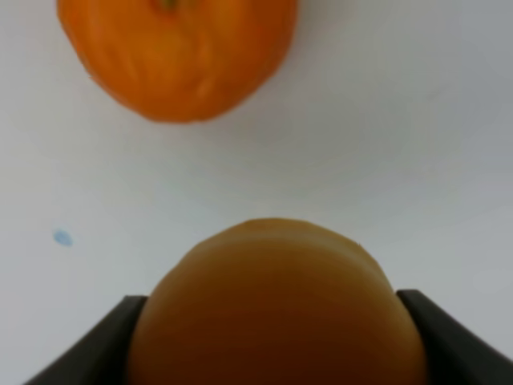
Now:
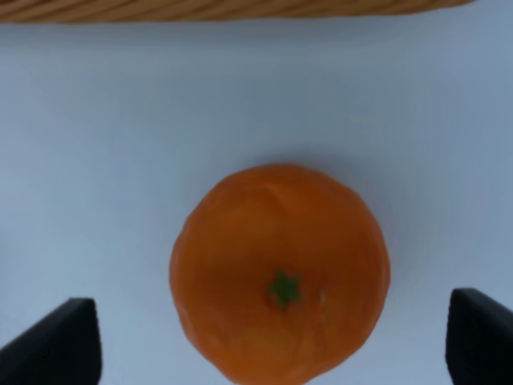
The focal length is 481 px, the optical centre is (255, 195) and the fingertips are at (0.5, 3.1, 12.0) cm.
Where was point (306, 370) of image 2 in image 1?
[216, 86]
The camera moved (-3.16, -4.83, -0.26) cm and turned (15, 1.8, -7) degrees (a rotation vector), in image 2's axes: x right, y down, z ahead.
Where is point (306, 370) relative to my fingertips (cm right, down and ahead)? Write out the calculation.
Same point in image 1: (216, 86)
Lens distortion: small
Corrected for the turn = (216, 86) rotated by (-15, -1.8, 7) degrees = (208, 209)
Disparity in y = 209 - 370 = -161 px
Pixels from centre = 209 - 195 = 14 px
Depth = (focal length * move down - pixels from centre * move ahead) / disparity = (481 * (-4.83) - 14 * (-0.26)) / (-161) = (-2323.23 - (-3.64)) / (-161) = -2319.59 / (-161) = 14.4 cm
Right of the camera = (x - centre x) * depth / focal length = (306 - 255) * 14.4 / 481 = 1.5 cm
Down from the camera = (y - centre y) * depth / focal length = (370 - 195) * 14.4 / 481 = 5.2 cm
Offset = (right, down, depth) - fingertips = (1.5, 5.2, 14.4) - (0.5, 3.1, 12.0) = (1.0, 2.1, 2.4) cm
Is that point where the fingertips would close? no
